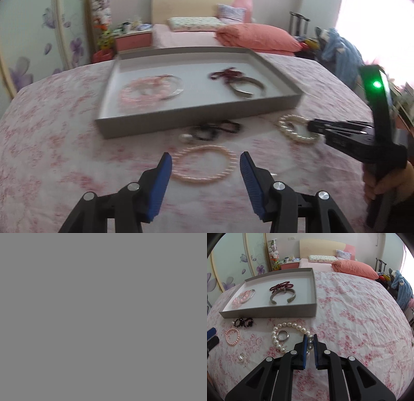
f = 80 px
Input: Which has more distance from the camera: pixel <351, 271> or pixel <311, 255>?
(1) pixel <351, 271>
(2) pixel <311, 255>
Output: 2
Input: From the camera, how far is pixel <323, 354>?
(1) 1.8 centimeters
(2) 4.7 centimeters
(3) 7.5 centimeters
(4) 2.9 centimeters
Output: 3
Input: How far is it from pixel <323, 354> over to pixel <351, 271>?
(1) 112.4 centimeters
(2) 56.0 centimeters
Output: 1
